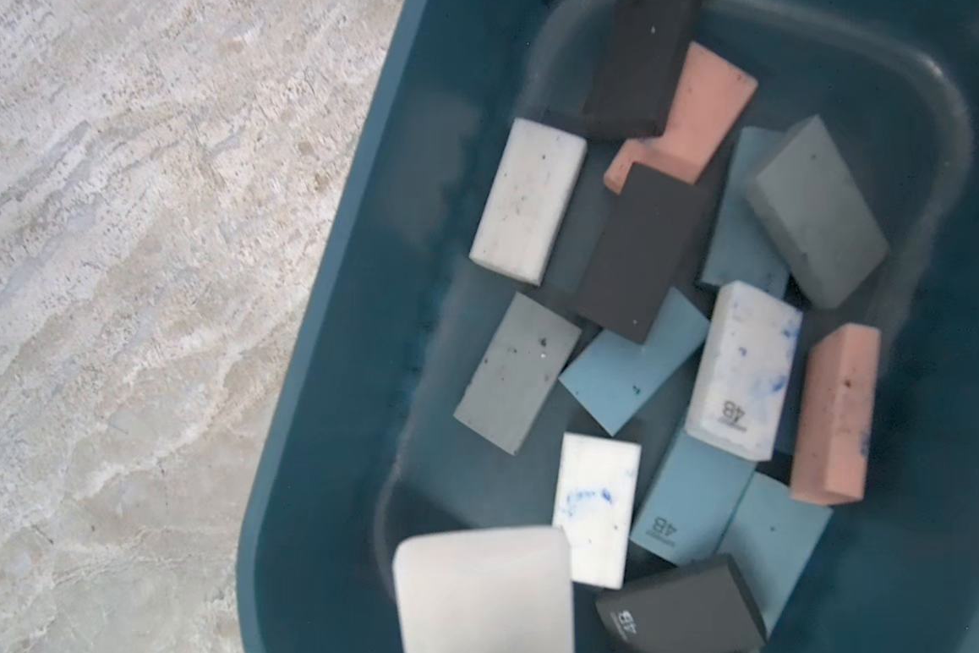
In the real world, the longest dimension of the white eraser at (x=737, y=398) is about 0.045 meters.
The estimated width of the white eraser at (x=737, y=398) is 0.026 meters.
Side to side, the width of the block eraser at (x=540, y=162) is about 0.024 meters.
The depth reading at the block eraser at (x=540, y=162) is 0.181 meters.
